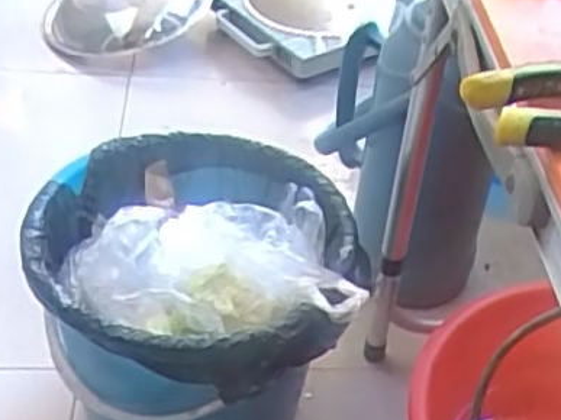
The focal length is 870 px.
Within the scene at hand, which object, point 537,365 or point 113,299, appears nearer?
point 113,299

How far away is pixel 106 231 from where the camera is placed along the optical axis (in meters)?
0.78

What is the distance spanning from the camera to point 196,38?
1357 mm

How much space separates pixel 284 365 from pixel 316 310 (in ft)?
0.17

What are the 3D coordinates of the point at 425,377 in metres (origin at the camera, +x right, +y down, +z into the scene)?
(0.130, 0.151, 0.772)

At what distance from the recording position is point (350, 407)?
3.030ft

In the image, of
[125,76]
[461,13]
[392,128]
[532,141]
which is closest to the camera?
[532,141]

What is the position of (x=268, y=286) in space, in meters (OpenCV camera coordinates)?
(-0.010, 0.065, 0.738)

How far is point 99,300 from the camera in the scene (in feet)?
2.48

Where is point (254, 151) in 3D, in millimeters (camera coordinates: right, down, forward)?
(-25, -56, 843)

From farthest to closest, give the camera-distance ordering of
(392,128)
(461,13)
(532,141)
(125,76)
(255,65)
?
(125,76) → (255,65) → (392,128) → (461,13) → (532,141)

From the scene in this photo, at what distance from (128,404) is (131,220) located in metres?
0.16

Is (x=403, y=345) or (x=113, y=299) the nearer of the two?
(x=113, y=299)

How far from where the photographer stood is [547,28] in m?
0.45

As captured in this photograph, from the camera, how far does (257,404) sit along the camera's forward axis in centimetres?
71.7

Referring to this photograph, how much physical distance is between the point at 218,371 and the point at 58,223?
0.825ft

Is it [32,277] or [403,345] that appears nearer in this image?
[32,277]

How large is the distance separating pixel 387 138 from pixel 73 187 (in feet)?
1.02

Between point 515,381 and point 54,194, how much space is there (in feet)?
1.66

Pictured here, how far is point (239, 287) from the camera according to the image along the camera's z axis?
75.6 cm

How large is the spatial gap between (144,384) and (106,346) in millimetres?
50

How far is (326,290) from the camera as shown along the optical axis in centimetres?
70.0

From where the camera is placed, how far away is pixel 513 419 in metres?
0.90
